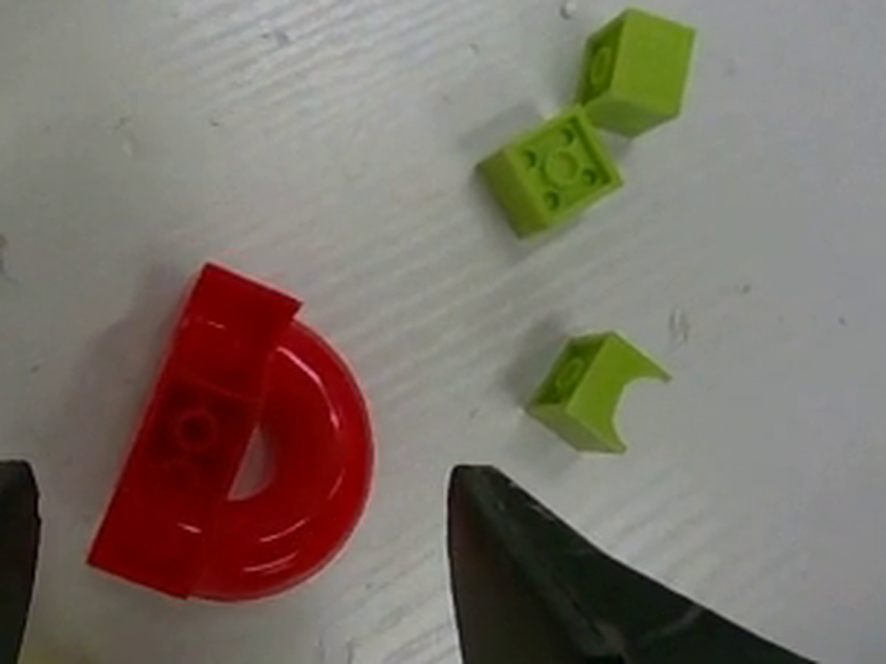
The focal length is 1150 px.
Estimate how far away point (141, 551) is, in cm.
16.9
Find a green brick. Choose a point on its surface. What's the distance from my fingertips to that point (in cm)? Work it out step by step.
Where the fingertips would meet: pixel (257, 489), depth ~ 14.9 cm
Green brick: pixel (577, 399), depth ~ 18.7 cm
Ahead = object depth - fingertip depth = 18.7 - 14.9 = 3.8 cm
Right of the fingertips ~ 5.1 cm
Down from the fingertips ~ -1.1 cm
Total distance = sqrt(ahead**2 + right**2 + down**2) = sqrt(3.8**2 + 5.1**2 + (-1.1)**2) = 6.5 cm
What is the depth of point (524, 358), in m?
0.201
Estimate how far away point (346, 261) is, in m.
0.196
